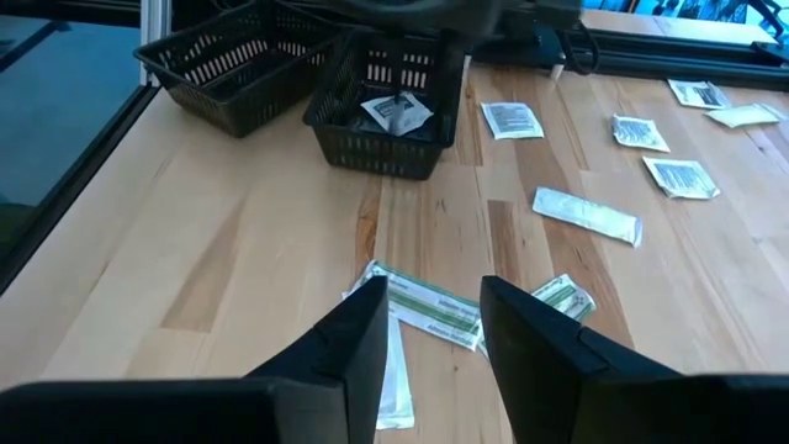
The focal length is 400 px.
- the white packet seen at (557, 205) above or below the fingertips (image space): above
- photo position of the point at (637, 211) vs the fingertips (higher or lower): higher
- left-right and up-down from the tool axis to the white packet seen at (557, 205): 11.8 cm to the right, 4.8 cm down
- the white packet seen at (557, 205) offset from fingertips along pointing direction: 22.1 cm
